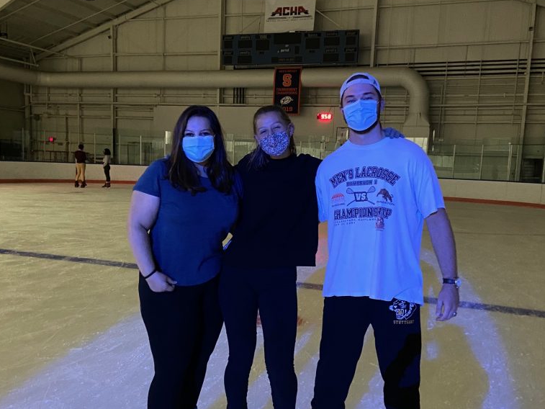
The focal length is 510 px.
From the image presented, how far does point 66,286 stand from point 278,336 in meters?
2.97

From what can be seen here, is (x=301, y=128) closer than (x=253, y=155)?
No

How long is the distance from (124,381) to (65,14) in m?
21.7

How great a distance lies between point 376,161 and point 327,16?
762 inches

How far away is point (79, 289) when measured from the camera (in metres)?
3.98

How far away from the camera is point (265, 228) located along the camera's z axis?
1628 millimetres

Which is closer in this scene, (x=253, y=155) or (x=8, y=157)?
(x=253, y=155)

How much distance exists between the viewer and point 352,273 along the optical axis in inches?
64.8

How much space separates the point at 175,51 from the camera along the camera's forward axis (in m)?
21.8

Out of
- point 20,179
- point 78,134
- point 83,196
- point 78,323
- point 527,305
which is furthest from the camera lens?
point 78,134

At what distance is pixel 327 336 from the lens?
1.71 m

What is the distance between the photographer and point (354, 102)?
1.65 meters

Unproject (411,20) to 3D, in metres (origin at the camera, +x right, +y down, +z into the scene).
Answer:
(4.99, -6.59, 19.00)

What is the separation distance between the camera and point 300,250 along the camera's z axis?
1653 millimetres

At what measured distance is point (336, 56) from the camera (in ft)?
60.9

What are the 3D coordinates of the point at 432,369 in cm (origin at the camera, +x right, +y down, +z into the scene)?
(84, 87, 266)

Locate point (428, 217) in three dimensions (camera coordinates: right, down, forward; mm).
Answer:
(493, 44, 1625)

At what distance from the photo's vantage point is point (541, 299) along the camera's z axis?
13.4ft

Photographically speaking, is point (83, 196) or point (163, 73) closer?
point (83, 196)

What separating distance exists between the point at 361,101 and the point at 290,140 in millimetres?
252

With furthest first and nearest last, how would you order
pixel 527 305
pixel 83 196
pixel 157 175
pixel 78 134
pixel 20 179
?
1. pixel 78 134
2. pixel 20 179
3. pixel 83 196
4. pixel 527 305
5. pixel 157 175

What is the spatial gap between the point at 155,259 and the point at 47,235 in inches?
217

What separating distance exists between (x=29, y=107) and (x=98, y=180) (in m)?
6.87
